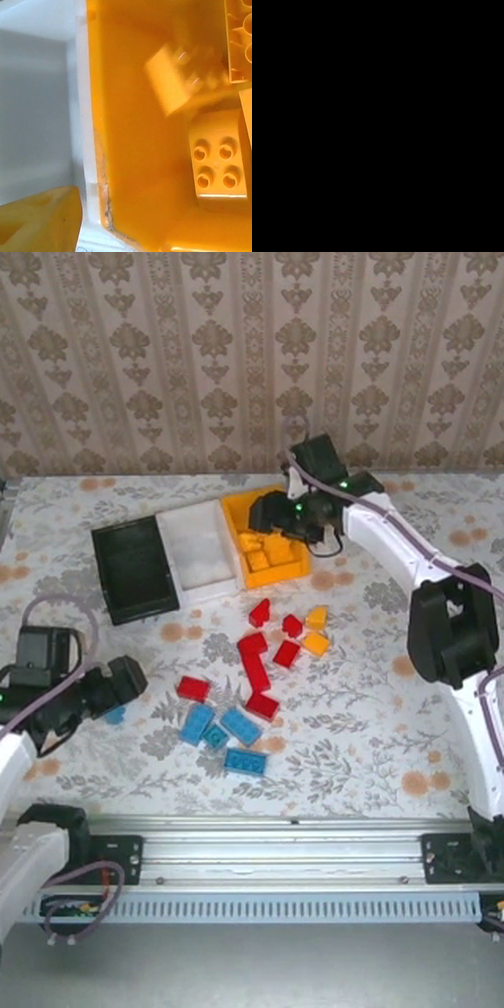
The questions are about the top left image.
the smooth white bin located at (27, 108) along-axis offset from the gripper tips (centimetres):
14.2
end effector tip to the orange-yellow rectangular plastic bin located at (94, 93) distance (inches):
3.0
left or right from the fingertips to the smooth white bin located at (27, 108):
left
